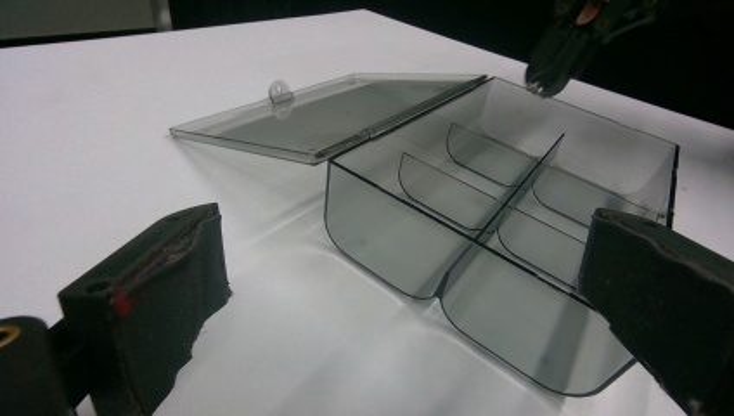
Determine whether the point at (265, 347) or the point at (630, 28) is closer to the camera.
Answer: The point at (265, 347).
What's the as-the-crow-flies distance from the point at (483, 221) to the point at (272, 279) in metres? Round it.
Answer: 0.12 meters.
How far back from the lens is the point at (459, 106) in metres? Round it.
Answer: 0.24 meters.
